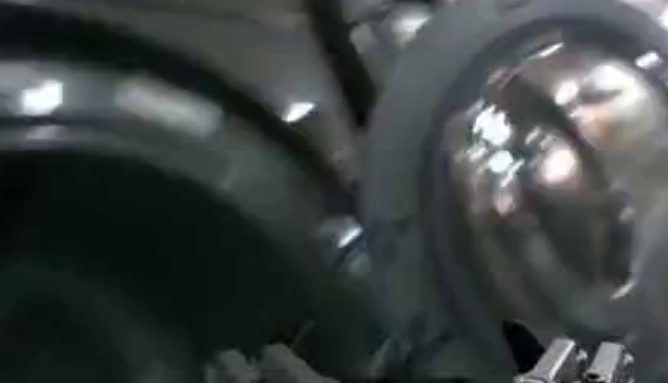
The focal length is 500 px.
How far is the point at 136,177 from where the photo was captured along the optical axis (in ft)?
1.246

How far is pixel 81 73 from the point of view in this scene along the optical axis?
1.259 ft

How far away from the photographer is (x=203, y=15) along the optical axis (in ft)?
1.527

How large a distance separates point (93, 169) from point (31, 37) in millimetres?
94

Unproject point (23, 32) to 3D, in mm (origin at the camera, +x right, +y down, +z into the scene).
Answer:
(-202, -104, 359)

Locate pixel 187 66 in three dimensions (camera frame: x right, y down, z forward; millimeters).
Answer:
(-116, -101, 427)

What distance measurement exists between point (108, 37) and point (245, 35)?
132 mm

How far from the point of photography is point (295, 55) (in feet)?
1.723

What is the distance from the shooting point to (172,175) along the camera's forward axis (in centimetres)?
38.9

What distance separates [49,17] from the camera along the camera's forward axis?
1.216ft

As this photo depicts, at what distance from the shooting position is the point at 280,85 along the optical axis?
1.628 feet

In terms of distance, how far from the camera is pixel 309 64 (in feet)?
1.752

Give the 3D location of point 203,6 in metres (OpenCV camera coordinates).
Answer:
(-0.114, -0.163, 0.470)

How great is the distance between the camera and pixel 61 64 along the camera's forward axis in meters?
0.378
